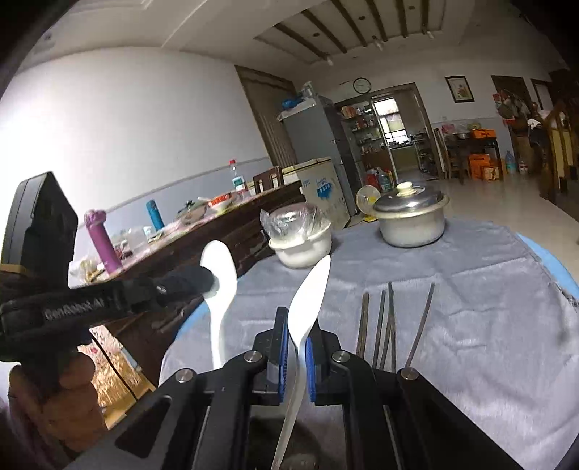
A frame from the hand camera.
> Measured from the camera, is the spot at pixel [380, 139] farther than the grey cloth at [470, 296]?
yes
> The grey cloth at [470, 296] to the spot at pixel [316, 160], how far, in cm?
212.9 centimeters
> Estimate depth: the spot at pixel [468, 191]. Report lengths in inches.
92.7 inches
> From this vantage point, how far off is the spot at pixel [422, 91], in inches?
111.8 inches
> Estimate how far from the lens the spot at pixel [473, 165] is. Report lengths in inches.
104.9 inches
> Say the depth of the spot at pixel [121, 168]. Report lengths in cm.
110.7 centimeters
